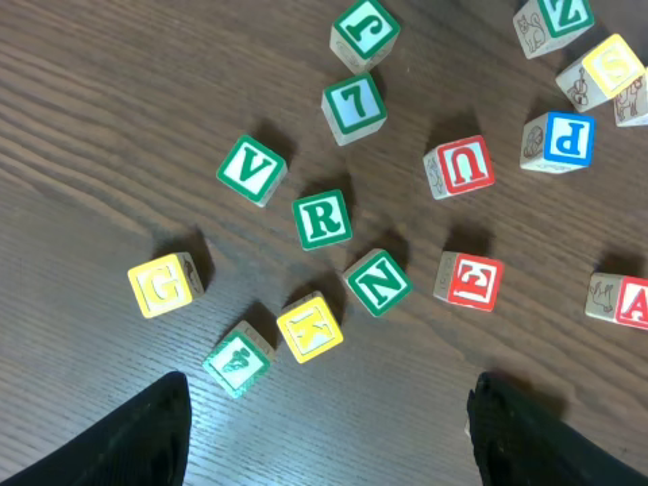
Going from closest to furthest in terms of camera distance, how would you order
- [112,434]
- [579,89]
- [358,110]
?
[112,434] → [358,110] → [579,89]

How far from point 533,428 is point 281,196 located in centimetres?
23.2

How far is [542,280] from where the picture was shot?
0.29m

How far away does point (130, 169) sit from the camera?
281 mm

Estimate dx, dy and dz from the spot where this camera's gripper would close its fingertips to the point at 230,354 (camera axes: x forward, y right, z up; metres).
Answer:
(0.159, -0.054, -0.031)

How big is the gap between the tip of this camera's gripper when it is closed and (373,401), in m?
0.21

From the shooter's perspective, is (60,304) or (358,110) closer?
(358,110)

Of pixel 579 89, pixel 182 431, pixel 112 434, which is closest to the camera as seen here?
pixel 112 434

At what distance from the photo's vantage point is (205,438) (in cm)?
28.4

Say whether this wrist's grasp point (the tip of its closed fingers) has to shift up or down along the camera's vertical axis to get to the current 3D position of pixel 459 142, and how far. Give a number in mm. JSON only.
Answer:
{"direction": "up", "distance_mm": 93}

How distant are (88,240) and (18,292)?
5.5 cm

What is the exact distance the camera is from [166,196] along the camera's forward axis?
0.926 ft

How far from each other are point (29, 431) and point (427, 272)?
0.908 ft

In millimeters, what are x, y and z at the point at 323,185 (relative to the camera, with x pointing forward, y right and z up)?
(286, 0, 37)

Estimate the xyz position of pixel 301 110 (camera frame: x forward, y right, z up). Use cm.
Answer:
(28.5, -1.4, 8.6)

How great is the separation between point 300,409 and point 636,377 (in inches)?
9.03

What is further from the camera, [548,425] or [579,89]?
[579,89]

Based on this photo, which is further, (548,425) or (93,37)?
(93,37)

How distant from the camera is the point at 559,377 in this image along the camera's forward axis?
0.959 ft

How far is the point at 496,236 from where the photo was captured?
0.29 m

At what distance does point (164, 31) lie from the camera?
0.925 ft

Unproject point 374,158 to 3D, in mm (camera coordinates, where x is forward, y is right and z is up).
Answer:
(287, 33, 55)

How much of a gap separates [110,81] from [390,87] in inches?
7.14

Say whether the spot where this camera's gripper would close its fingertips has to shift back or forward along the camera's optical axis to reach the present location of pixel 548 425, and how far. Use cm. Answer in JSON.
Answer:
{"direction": "back", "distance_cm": 2.6}

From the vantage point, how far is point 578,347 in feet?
0.96

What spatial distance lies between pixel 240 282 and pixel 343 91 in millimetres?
135

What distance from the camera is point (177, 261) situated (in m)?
0.25
